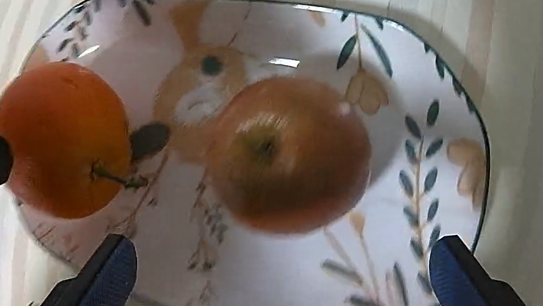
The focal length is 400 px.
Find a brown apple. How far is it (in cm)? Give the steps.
Location: (289, 150)
Edge pixels: (206, 155), (370, 155)
Size in pixels = 370 - 206 = 164 px
Actual size ≈ 5.8 cm
Distance = focal length · actual size / size in pixels = 400 · 5.8 / 164 = 14.1 cm
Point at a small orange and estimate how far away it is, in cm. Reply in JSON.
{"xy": [60, 118], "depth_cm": 15.5}
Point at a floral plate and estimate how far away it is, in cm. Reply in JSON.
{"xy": [335, 290], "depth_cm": 17.8}
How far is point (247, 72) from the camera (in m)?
0.203
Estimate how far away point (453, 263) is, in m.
0.094
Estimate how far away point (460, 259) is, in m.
0.093
